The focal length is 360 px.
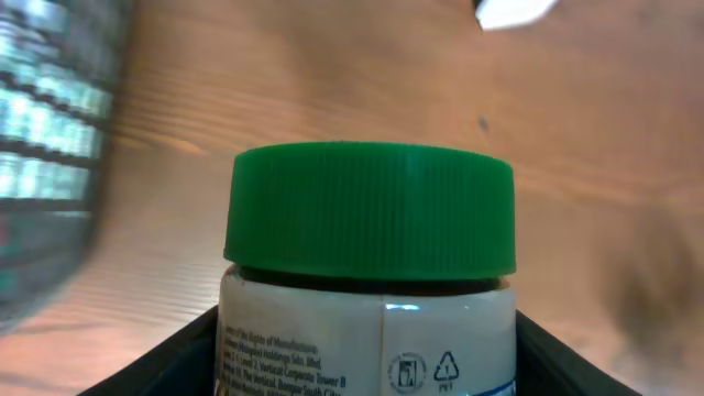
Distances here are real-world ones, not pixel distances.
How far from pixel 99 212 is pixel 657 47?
2.359 feet

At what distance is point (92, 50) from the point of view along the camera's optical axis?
0.297 m

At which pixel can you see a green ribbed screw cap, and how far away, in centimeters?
(369,221), 6.0 centimeters

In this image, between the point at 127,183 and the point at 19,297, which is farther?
the point at 127,183

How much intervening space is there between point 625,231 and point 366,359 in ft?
1.780

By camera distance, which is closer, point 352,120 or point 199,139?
point 199,139

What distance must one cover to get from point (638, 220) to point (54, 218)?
25.28 inches

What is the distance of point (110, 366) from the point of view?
35.4cm

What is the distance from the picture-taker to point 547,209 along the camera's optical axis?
1.465 feet

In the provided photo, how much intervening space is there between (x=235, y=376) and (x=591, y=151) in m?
0.523

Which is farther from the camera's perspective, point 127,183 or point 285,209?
point 127,183

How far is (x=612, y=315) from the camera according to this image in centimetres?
45.9

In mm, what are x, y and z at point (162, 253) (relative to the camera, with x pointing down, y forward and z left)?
(57, 366, 198)

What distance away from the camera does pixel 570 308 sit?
44.9cm

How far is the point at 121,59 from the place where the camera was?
36.2 centimetres

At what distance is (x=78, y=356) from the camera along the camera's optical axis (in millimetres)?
349

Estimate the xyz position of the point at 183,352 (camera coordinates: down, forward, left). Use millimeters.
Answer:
(30, 70, 34)

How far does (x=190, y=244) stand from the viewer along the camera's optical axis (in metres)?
0.371
